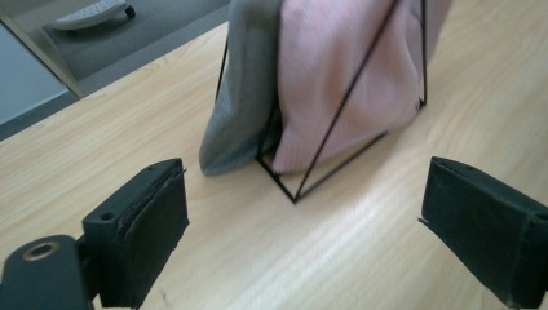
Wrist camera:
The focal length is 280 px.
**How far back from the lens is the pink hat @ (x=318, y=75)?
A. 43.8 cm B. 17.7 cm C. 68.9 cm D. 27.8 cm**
B

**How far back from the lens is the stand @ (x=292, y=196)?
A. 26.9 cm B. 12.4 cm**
A

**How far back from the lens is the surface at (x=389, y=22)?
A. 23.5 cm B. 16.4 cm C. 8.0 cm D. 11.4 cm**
B

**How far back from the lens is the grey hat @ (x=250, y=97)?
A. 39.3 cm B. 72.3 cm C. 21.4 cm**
C

